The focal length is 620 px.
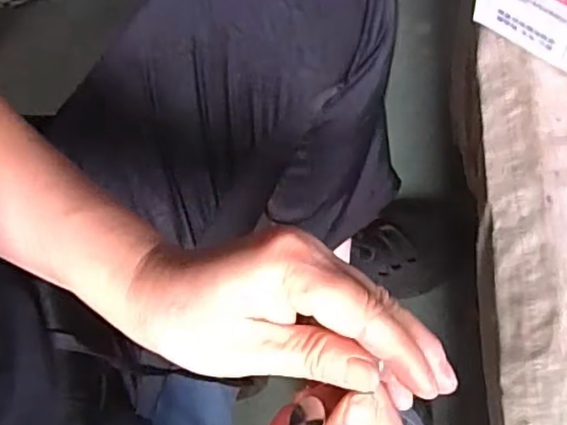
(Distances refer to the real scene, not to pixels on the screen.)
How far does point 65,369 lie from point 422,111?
22.38 inches

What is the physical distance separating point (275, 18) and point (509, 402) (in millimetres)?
273

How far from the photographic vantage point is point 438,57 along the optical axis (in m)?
0.79

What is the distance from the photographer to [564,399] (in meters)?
0.34

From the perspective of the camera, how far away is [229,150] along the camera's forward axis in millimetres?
420

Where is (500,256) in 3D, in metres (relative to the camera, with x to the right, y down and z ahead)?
(0.144, 0.029, 0.393)

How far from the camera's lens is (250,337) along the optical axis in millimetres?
241

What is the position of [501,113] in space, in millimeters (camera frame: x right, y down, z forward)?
(154, -69, 419)

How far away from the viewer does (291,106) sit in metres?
0.41

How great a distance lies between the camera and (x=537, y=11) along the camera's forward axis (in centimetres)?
38.0

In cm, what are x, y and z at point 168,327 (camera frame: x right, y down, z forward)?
(-4.4, 4.6, 25.2)

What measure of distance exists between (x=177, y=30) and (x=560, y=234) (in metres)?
0.28

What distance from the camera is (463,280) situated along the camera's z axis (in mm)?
673

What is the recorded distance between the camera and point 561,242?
36.8 centimetres

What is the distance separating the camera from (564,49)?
390mm
